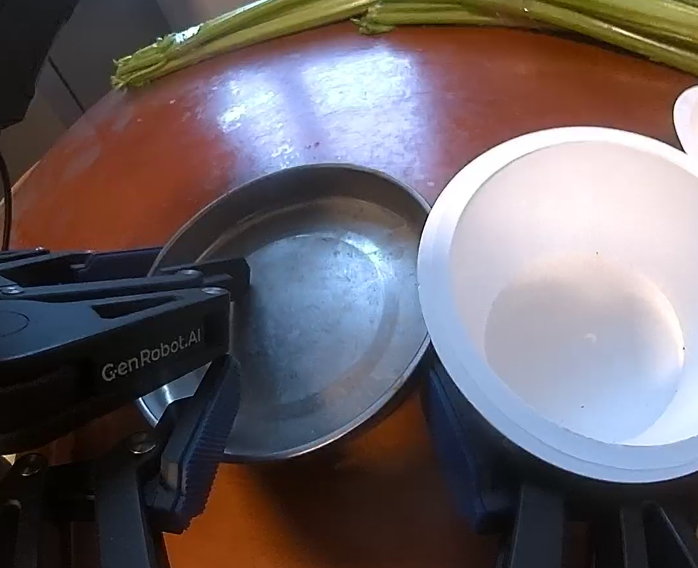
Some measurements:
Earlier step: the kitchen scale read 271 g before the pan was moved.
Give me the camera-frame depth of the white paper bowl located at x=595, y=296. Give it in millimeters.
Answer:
123 mm
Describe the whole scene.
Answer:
A black gripper is holding the rim of a shallow round metal pan on a shiny reddish-brown table. A deep white round container sits to the right of the pan, with part of another white item at the right edge. Long green stalks that look like celery lie along the far side of the table.
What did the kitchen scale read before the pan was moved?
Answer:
271 g
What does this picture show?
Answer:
It shows a black gripper at a metal pan beside a white bowl-like container on a reddish-brown table, with green stalks behind them.
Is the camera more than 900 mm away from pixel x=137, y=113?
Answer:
no
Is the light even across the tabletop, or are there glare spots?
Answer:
There is bright glare on part of the tabletop, so the light is uneven.
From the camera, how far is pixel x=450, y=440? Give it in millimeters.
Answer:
85 mm
